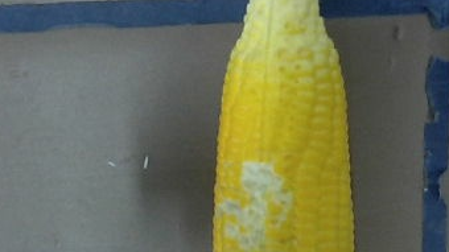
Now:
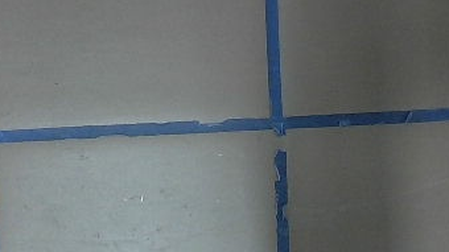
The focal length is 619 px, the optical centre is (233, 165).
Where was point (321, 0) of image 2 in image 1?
out of view
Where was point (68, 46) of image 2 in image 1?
out of view
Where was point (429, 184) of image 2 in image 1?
out of view
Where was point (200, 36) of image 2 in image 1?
out of view
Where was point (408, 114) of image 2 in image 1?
out of view
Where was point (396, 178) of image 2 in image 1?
out of view
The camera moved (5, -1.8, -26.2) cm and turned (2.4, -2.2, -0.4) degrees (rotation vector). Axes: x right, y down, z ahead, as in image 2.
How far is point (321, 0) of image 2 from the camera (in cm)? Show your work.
Same point in image 1: out of view, so can't triangulate
Depth ≈ 47.0 cm
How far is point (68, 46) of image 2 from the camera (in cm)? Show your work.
Same point in image 1: out of view, so can't triangulate
Depth ≈ 47.7 cm
